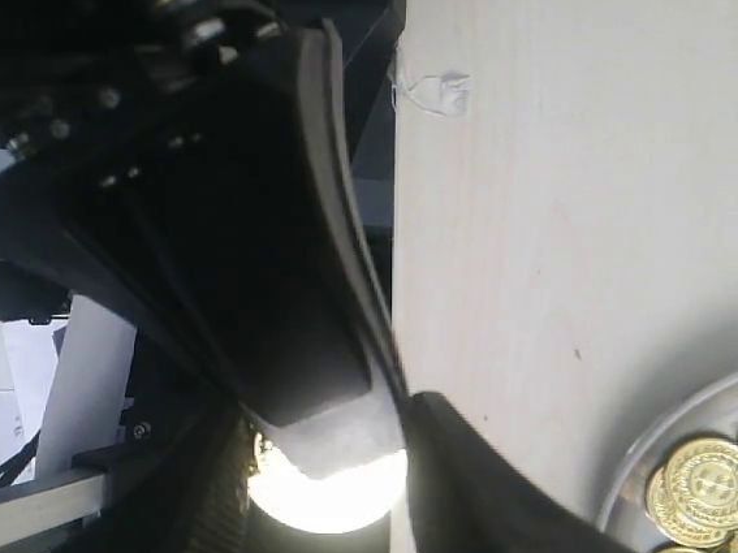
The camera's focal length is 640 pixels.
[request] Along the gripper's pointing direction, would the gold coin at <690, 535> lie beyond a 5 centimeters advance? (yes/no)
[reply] Yes
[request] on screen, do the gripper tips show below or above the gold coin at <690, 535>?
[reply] Above
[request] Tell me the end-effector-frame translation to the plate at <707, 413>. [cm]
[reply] Right: 15.0 centimeters, down: 6.9 centimeters, forward: 11.3 centimeters
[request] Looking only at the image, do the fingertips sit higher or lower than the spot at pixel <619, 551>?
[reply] Higher
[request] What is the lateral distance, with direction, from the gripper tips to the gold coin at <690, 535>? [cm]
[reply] Right: 14.3 centimeters
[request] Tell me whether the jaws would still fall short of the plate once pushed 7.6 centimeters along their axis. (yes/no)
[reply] Yes
